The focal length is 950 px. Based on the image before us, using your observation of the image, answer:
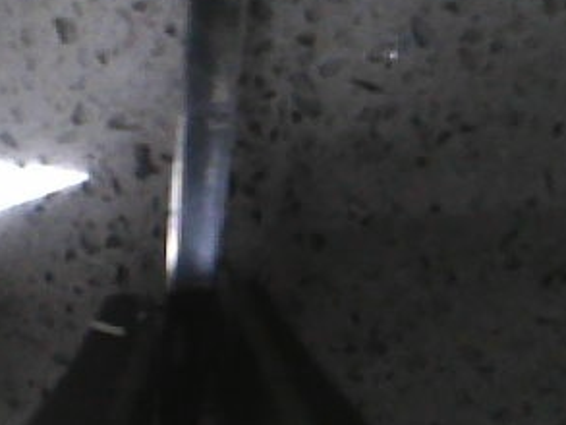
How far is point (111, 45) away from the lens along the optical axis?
119 millimetres

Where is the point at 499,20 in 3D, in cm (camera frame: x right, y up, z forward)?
(2.7, 2.4, 12.1)

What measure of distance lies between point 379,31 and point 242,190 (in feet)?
0.088

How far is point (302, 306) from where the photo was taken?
0.422 ft

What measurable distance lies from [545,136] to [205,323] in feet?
0.160

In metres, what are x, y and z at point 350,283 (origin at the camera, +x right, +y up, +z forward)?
(0.009, -0.009, 0.128)

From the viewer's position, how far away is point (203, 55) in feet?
0.390

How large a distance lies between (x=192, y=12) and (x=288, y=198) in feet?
0.089

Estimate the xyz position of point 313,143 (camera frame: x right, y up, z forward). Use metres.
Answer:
(0.004, 0.009, 0.124)

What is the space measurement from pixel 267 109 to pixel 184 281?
0.024m

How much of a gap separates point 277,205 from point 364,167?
12 millimetres

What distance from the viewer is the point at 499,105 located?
0.124 m

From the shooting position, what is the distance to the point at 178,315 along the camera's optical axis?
121 mm

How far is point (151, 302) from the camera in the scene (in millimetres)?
126

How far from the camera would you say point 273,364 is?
0.314 feet

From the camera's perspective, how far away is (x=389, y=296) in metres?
0.129

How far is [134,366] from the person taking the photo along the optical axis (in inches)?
3.74
